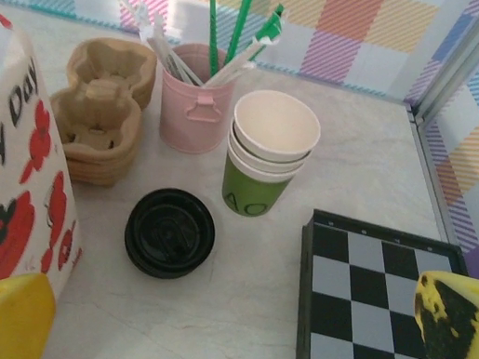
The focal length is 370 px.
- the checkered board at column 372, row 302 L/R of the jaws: right
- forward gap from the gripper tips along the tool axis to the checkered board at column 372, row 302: 193 millimeters
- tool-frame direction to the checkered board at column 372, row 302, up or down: down
